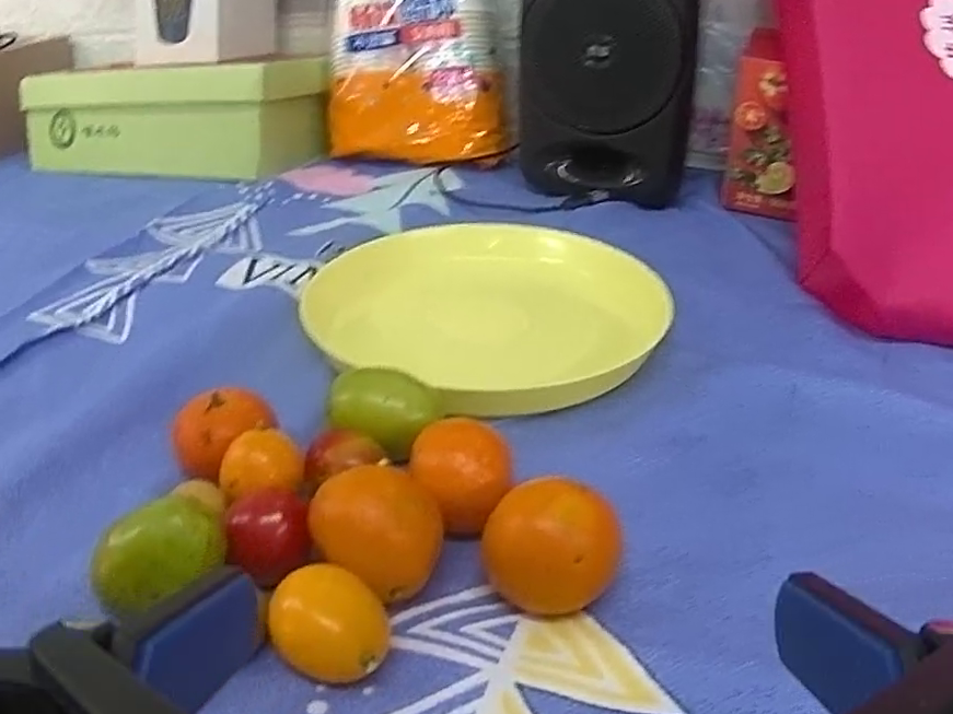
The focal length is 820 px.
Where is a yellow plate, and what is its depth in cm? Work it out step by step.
Pixel: (518, 320)
Opposite edges: (301, 320), (671, 320)
Apparent span = 671 - 301 = 370 px
Physical span: about 17.9 cm
Depth = focal length * physical span / apparent span = 820 * 17.9 / 370 = 39.7 cm
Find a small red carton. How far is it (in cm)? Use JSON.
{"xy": [762, 172], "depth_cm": 53.2}
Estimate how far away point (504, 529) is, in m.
0.234
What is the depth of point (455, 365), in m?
0.372
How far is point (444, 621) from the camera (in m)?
0.233
